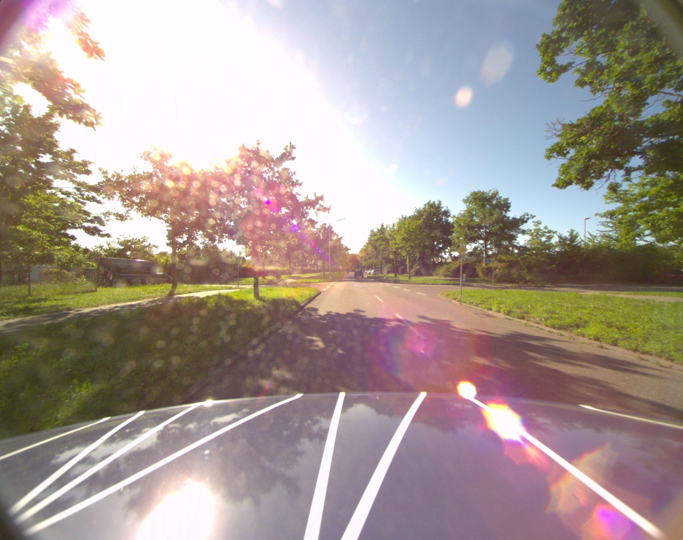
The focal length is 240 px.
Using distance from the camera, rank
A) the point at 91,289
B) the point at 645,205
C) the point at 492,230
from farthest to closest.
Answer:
the point at 492,230, the point at 91,289, the point at 645,205

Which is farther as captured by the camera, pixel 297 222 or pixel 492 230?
pixel 492 230

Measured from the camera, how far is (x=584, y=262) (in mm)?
26486

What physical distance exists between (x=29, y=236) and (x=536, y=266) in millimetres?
41955

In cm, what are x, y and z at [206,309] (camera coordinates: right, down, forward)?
(-516, 140, 906)

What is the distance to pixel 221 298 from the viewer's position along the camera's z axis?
12224 mm

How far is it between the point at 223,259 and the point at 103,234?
26.0 metres

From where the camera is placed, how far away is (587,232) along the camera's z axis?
94.2ft

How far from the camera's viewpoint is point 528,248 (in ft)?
86.7

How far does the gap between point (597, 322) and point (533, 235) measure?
92.6 ft

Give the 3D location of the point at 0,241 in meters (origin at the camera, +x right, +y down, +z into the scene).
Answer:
(-16.74, -1.52, 11.73)

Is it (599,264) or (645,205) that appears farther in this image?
(599,264)

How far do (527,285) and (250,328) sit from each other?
2716 centimetres

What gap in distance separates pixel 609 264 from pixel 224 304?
120 feet

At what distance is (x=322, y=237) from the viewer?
42.6 meters

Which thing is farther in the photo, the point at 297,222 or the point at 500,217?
the point at 500,217

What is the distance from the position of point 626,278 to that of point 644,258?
9.13 feet

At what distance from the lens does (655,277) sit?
23757 mm

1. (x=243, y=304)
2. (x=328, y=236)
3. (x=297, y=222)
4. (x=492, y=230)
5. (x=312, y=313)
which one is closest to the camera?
(x=312, y=313)

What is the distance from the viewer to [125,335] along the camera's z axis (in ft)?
18.9

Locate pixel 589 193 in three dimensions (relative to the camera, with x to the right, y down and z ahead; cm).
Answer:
(779, -250, 757)

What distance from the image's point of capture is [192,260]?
36.7 m

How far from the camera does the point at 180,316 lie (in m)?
7.98
